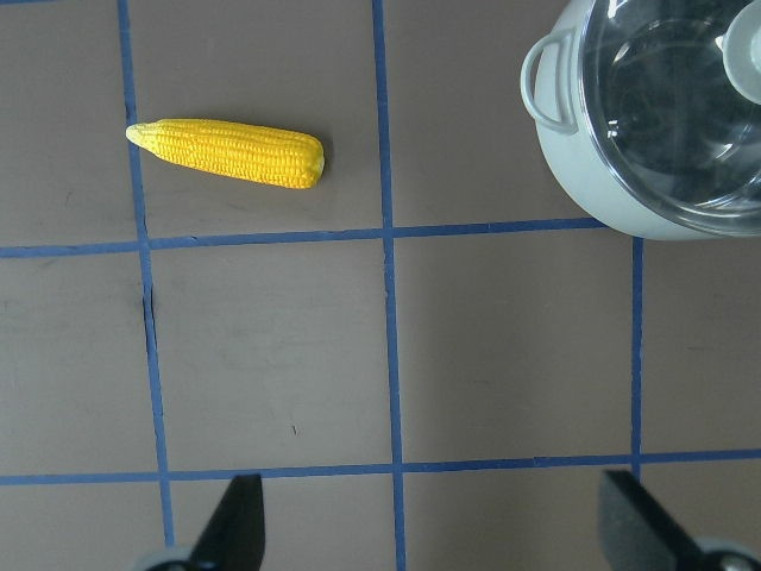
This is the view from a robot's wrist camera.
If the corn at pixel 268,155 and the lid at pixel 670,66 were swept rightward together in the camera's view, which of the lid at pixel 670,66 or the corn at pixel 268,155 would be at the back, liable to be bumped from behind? the corn
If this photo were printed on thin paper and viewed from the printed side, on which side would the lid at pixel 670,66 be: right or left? right
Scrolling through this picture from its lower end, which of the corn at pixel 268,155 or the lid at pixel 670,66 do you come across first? the corn
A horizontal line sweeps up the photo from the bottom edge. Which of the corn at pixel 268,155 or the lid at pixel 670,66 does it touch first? the corn
